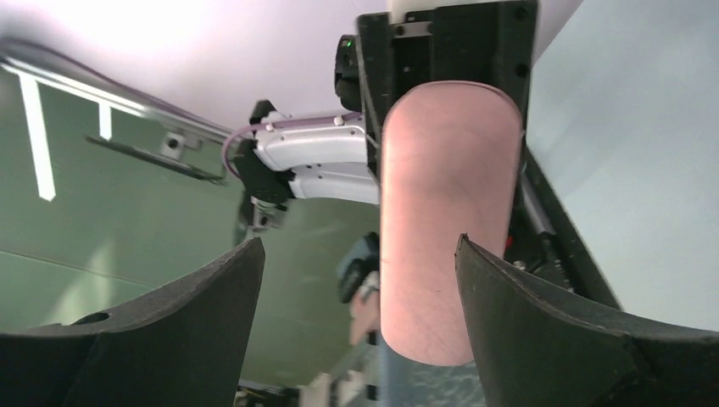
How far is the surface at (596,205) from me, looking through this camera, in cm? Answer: 42 cm
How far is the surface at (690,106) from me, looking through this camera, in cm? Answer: 36 cm
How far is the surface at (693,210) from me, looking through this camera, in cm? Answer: 32 cm
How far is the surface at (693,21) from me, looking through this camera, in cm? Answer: 38 cm
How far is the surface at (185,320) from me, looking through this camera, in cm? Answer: 8 cm
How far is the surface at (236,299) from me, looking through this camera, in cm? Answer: 11 cm
